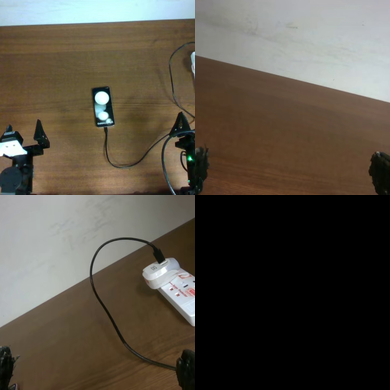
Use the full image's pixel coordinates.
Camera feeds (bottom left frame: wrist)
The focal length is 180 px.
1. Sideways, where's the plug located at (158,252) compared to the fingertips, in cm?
12.1 cm to the right
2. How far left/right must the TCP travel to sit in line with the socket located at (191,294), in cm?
16.2 cm to the right
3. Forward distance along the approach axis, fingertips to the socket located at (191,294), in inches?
7.9 in
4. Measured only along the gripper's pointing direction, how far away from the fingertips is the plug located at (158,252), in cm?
28.1 cm
